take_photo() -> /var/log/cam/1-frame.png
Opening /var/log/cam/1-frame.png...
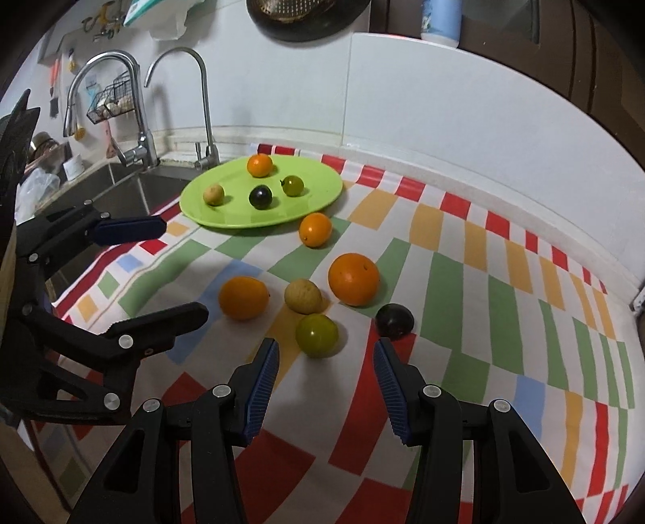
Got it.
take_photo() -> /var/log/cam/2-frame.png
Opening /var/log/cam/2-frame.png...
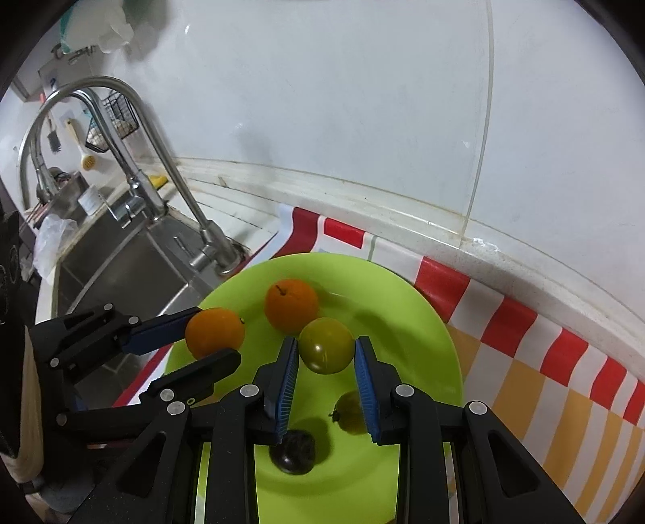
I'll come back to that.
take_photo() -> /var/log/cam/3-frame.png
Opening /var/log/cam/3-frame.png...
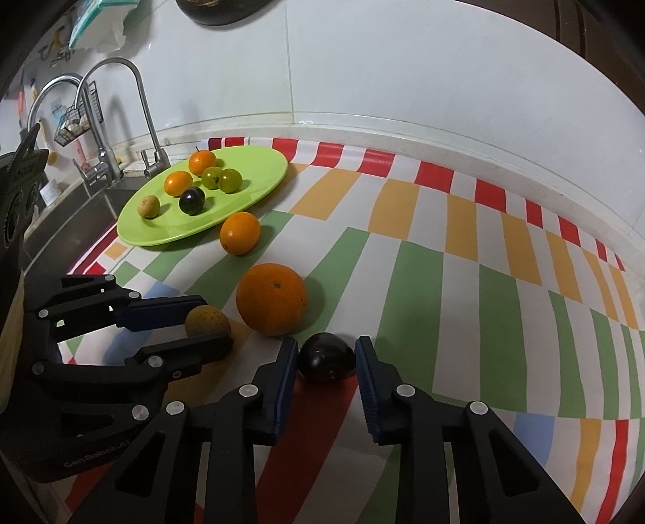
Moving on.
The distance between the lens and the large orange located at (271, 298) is 4.9 inches.
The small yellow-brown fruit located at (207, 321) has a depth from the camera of 4.9 inches.
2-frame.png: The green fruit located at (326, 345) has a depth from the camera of 4.4 inches.
